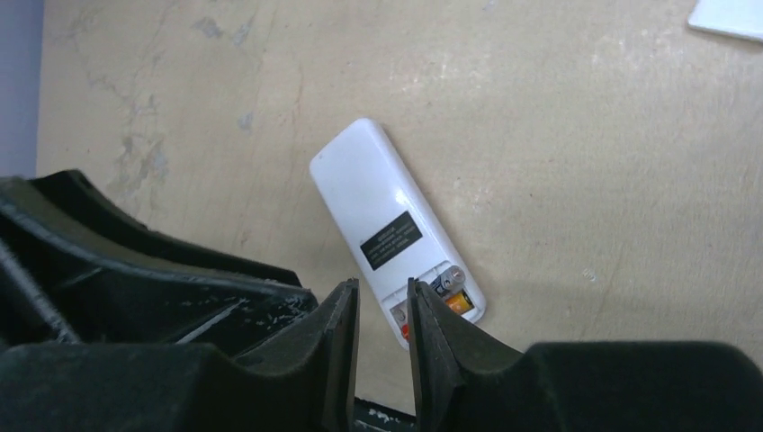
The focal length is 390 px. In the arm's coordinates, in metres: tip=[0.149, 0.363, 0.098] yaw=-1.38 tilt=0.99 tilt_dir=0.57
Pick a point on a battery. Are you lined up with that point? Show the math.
Battery: at (452, 278)
Spot straight below the gripper: (446, 279)
Offset right in the picture ≈ 0.002 m
Offset up in the picture ≈ 0.000 m
Picture right, in the arm's axes = (cos(yaw), sin(yaw)) = (cos(-1.38), sin(-1.38)) = (0.190, -0.982)
Picture up, in the arm's axes = (-sin(yaw), cos(yaw)) = (0.982, 0.190)
Move = offset right × picture right + offset up × picture up = 0.002 × (0.190, -0.982) + 0.000 × (0.982, 0.190) = (0.000, -0.002) m
Target = tip + move = (0.149, 0.363) + (0.000, -0.002) = (0.149, 0.361) m
Distance to move = √(0.000² + (-0.002)²) = 0.002 m
Lined up (within 0.02 m)? 0.002 < 0.02, so yes
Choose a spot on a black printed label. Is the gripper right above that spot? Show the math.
Black printed label: at (399, 234)
Spot straight below the gripper: (446, 279)
Offset right in the picture ≈ -0.026 m
Offset up in the picture ≈ 0.023 m
Picture right, in the arm's axes = (cos(yaw), sin(yaw)) = (cos(-1.38), sin(-1.38)) = (0.190, -0.982)
Picture up, in the arm's axes = (-sin(yaw), cos(yaw)) = (0.982, 0.190)
Move = offset right × picture right + offset up × picture up = -0.026 × (0.190, -0.982) + 0.023 × (0.982, 0.190) = (0.018, 0.030) m
Target = tip + move = (0.149, 0.363) + (0.018, 0.030) = (0.167, 0.393) m
Distance to move = √(0.018² + 0.030²) = 0.035 m
Lined up (within 0.02 m)? 0.035 ≥ 0.02, so no
